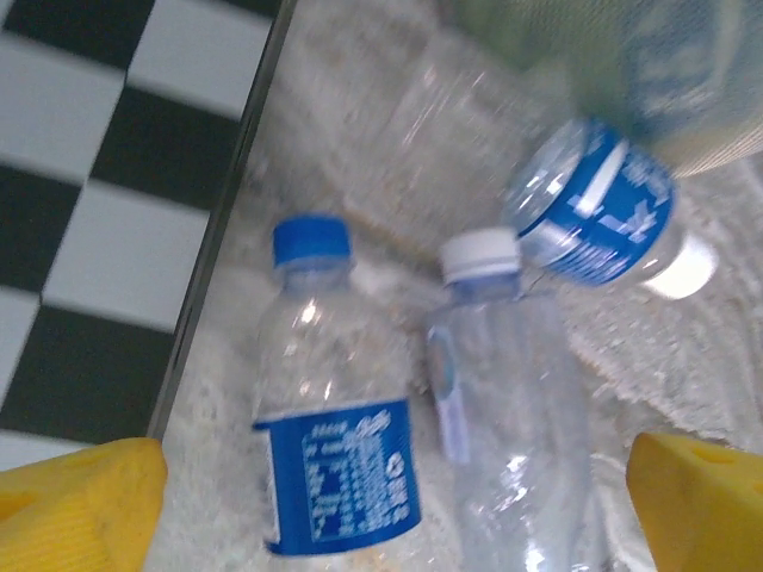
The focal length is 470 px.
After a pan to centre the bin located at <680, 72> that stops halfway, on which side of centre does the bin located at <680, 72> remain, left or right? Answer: right
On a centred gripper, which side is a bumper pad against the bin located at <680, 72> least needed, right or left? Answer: left
